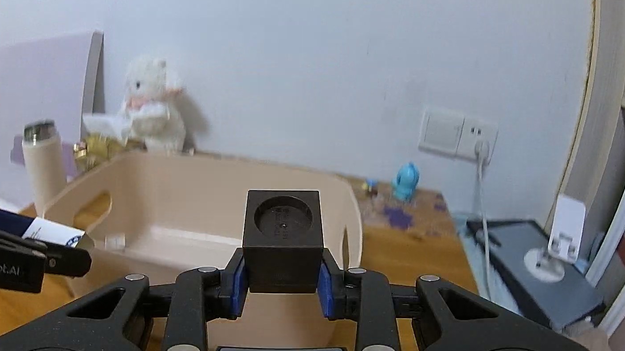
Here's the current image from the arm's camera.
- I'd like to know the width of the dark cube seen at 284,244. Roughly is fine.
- Approximately 3 centimetres
